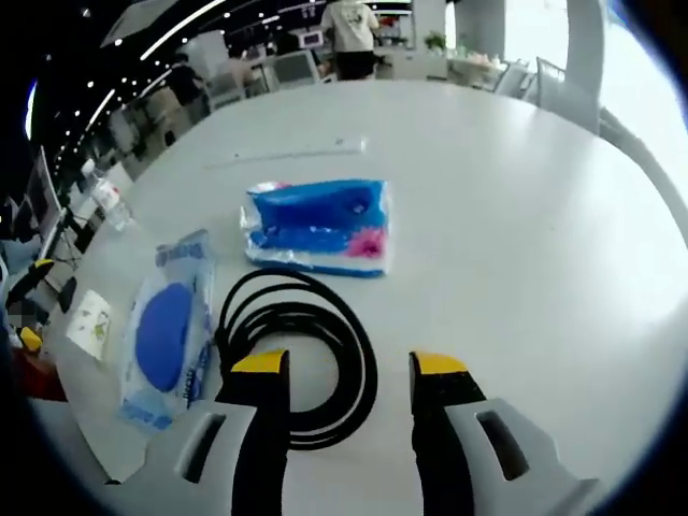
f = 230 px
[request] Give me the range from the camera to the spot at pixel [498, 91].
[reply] About 916 millimeters.
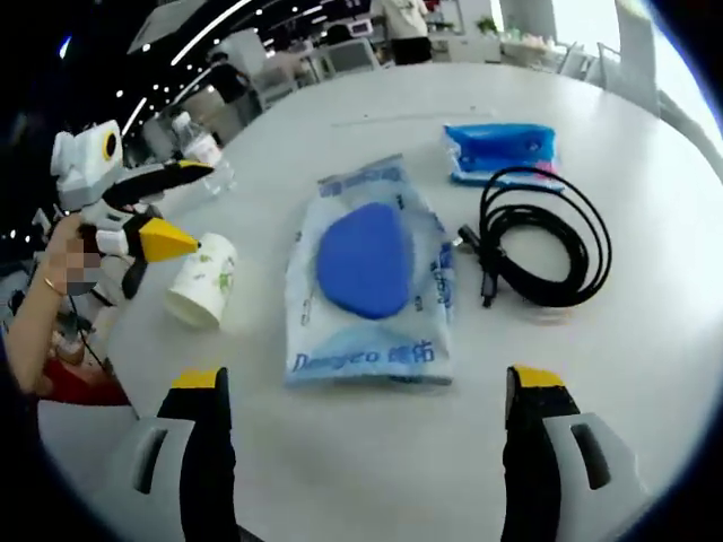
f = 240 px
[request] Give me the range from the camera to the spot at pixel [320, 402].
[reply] About 140 millimeters.
